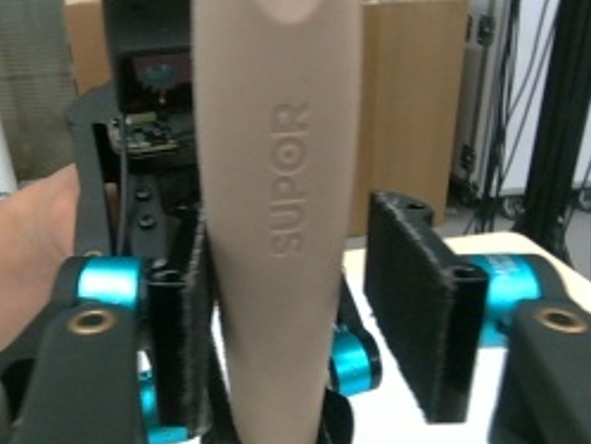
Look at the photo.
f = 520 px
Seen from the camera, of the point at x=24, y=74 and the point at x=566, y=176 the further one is the point at x=24, y=74.
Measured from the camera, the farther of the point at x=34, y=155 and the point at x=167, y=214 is the point at x=34, y=155.
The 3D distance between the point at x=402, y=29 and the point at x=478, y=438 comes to 1.68m.
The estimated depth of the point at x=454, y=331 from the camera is 0.07m.
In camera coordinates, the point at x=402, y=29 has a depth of 1.85m.
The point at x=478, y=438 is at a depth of 0.41m.
